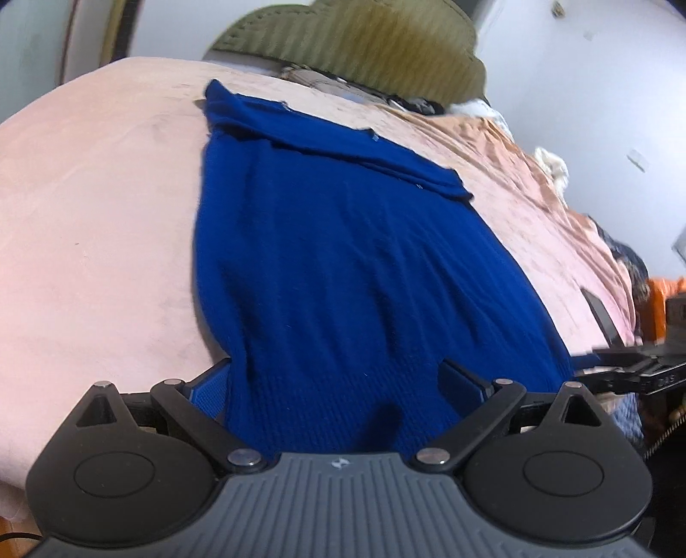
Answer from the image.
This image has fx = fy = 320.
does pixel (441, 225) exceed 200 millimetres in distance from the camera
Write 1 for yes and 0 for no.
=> 1
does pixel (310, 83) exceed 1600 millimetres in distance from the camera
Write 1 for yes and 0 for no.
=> 0
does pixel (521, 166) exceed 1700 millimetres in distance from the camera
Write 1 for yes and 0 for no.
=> 0
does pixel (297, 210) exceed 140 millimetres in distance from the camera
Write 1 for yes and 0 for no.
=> 1
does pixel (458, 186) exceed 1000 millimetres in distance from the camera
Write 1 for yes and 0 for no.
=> 0
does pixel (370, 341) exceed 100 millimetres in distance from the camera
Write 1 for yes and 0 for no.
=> 1
